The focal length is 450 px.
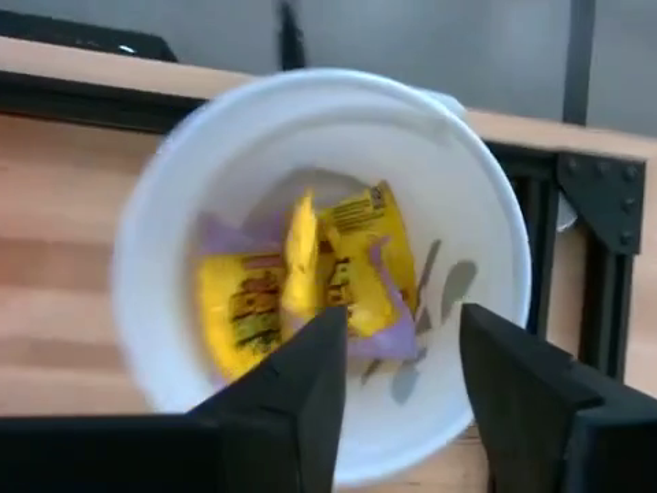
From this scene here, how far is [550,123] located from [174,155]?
0.235 m

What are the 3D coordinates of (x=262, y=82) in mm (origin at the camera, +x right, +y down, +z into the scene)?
(-23, -57, 158)

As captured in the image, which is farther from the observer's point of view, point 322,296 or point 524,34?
point 524,34

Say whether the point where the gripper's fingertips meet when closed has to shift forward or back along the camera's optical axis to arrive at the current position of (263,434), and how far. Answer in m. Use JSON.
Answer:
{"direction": "back", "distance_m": 0.061}

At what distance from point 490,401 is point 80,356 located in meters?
0.252

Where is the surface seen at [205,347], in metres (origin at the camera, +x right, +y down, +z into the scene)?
(-0.049, 0.041, 0.185)

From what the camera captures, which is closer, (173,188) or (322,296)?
(173,188)

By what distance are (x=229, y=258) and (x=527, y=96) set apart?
1.193 m

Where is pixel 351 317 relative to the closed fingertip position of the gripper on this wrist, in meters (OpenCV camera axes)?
(-0.009, 0.013, 0.093)

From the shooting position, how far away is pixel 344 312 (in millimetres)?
100

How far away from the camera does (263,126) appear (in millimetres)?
178

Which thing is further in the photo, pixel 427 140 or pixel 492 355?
pixel 427 140

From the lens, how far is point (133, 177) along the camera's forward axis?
0.880ft

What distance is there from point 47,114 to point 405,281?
221mm

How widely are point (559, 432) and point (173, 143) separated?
0.463 ft

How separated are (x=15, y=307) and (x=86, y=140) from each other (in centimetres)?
10.2

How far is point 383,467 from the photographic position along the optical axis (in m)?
0.156

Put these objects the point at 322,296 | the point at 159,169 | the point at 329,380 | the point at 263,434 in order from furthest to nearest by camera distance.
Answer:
1. the point at 322,296
2. the point at 159,169
3. the point at 329,380
4. the point at 263,434

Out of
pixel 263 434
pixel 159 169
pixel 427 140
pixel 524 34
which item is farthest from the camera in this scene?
pixel 524 34

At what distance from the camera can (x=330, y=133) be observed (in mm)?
198

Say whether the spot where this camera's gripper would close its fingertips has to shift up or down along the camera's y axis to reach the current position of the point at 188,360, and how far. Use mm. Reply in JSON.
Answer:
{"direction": "down", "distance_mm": 24}

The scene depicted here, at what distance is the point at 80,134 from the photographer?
0.879 ft

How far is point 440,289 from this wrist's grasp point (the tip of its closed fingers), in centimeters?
12.7

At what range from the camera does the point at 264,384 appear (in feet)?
0.219

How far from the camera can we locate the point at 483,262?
186mm

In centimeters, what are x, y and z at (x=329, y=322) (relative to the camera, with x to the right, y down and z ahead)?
(0.0, 1.6, 9.3)

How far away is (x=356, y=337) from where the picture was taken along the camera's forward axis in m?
0.202
